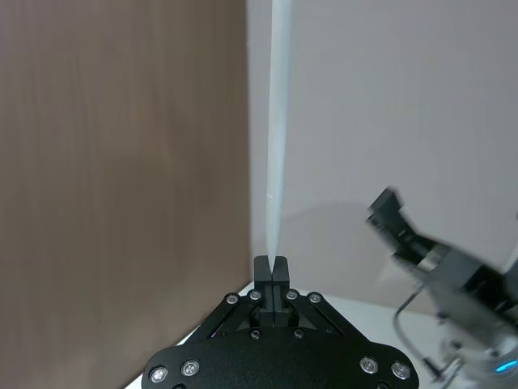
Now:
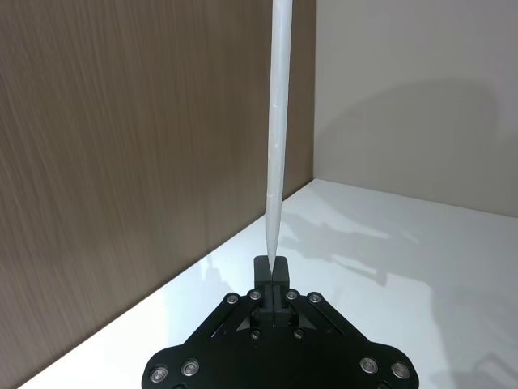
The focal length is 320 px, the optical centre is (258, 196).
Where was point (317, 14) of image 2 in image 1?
[250, 150]
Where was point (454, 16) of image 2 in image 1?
[347, 161]
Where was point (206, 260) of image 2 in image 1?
hidden
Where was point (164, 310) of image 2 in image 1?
out of view
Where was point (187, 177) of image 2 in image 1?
[138, 294]
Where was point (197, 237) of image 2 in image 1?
[143, 349]
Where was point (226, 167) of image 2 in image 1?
[172, 281]
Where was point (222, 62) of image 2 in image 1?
[172, 197]
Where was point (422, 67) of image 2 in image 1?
[330, 194]
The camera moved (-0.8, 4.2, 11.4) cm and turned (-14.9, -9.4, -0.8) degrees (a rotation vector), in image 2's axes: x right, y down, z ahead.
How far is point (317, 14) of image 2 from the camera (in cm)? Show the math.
Match in image 1: (250, 150)
Lens distortion: small
With the camera's turn undone = (250, 150) rotated by (14.9, 9.4, 0.8) degrees = (306, 59)
Disparity in y = 59 − 14 = 45 px
Pixels from centre = 59 − 196 = -137 px
Depth = (focal length × move down − pixels from centre × move ahead) ÷ disparity = (320 × 4.2 − (-137) × 11.4) ÷ 45 = (1344 − (-1561.8)) ÷ 45 = 2905.8 ÷ 45 = 64.6 cm
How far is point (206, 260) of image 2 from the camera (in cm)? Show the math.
Match in image 1: hidden, so can't triangulate
Depth by eye ≈ 50.0 cm
